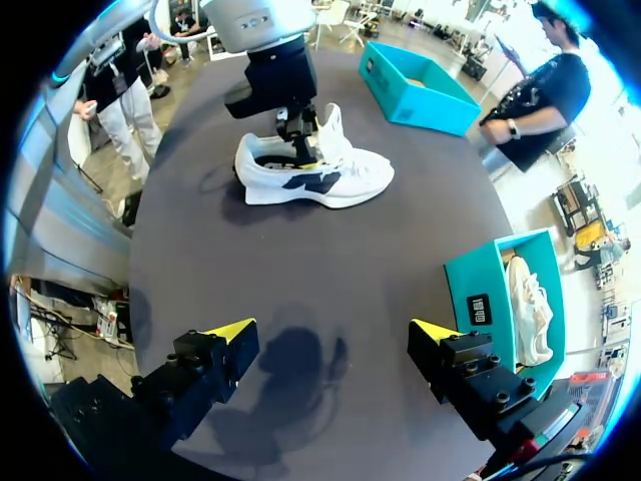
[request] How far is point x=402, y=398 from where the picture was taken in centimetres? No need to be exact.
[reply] 29 cm
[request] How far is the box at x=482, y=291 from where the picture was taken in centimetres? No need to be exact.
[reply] 29 cm
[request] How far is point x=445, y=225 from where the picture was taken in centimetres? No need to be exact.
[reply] 42 cm
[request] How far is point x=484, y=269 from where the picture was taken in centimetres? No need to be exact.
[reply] 28 cm
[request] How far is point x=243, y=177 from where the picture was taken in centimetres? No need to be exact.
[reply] 30 cm
